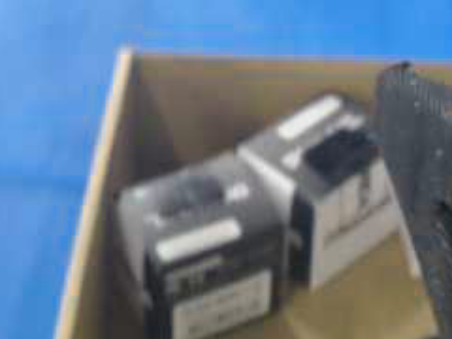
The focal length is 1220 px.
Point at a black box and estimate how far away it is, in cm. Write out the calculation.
Position in the image: (200, 232)
Edges: (120, 279), (282, 222)
Size in pixels = √((282 - 120)² + (279 - 222)²) = 172 px
Real size ≈ 7.1 cm
Distance = focal length × real size / size in pixels = 1220 × 7.1 / 172 = 50.4 cm
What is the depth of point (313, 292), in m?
0.524
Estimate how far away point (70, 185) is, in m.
0.583
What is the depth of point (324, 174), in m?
0.506
